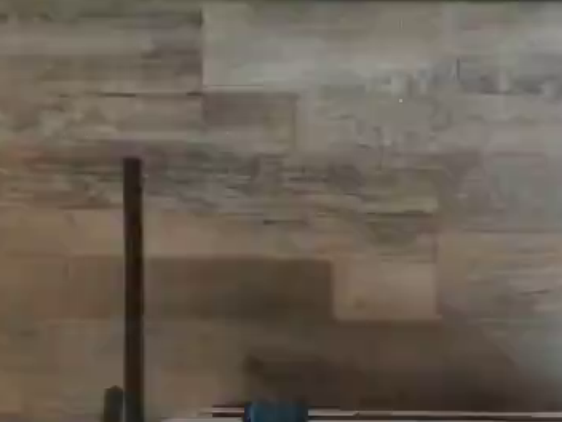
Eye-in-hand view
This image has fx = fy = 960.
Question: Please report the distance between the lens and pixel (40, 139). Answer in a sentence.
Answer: Pixel (40, 139) sits about 1.057 meters away.

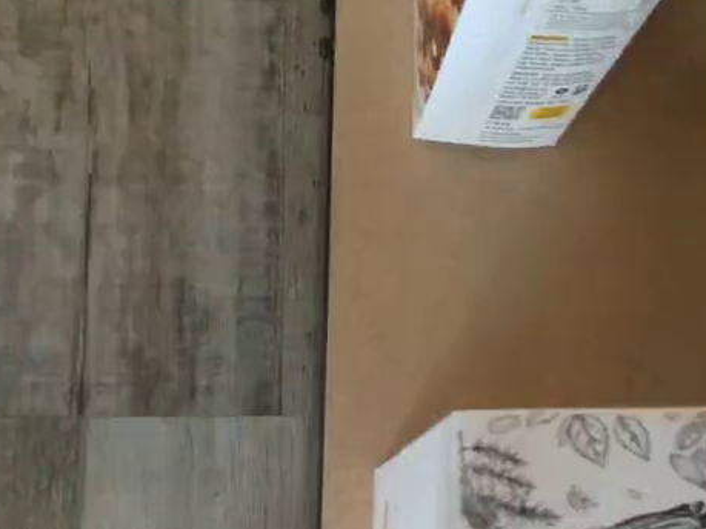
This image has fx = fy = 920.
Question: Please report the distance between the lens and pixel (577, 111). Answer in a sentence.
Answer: Pixel (577, 111) sits about 0.342 meters away.

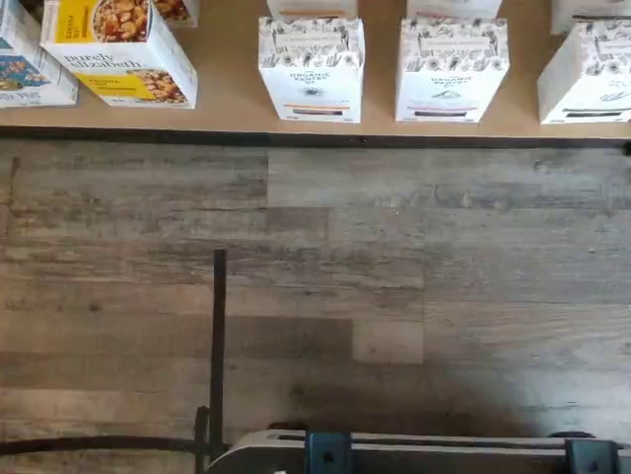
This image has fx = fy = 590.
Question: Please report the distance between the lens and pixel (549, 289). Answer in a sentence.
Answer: Pixel (549, 289) sits about 0.890 meters away.

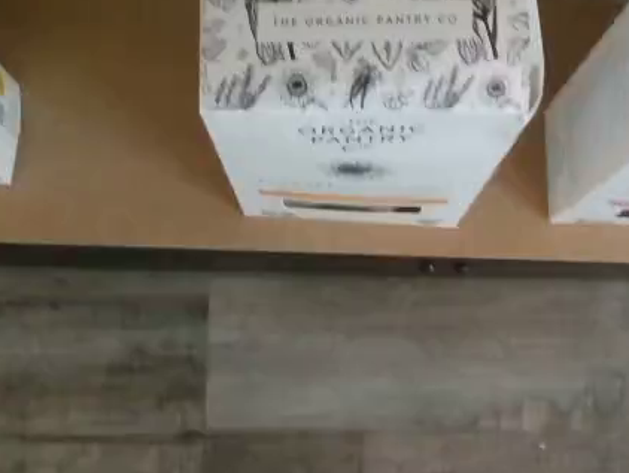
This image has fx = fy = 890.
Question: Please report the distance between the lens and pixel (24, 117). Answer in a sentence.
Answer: Pixel (24, 117) sits about 0.513 meters away.

